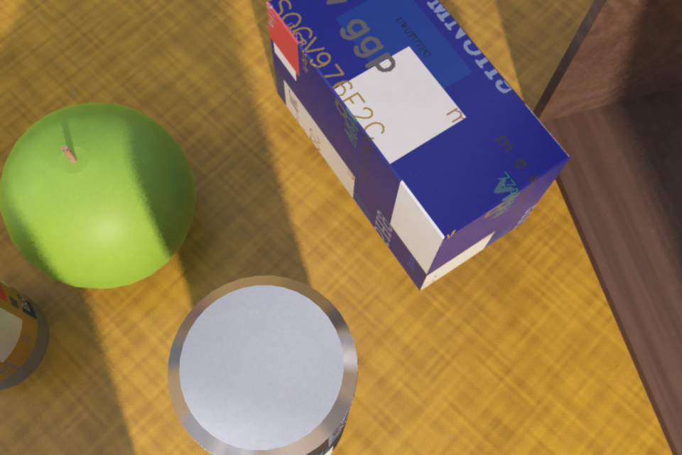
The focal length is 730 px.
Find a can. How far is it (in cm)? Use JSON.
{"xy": [263, 370], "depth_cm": 20.0}
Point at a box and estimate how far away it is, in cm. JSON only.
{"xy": [413, 124], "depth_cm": 29.1}
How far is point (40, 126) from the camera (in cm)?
29.7
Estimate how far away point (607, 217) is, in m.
0.355
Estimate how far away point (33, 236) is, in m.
0.288
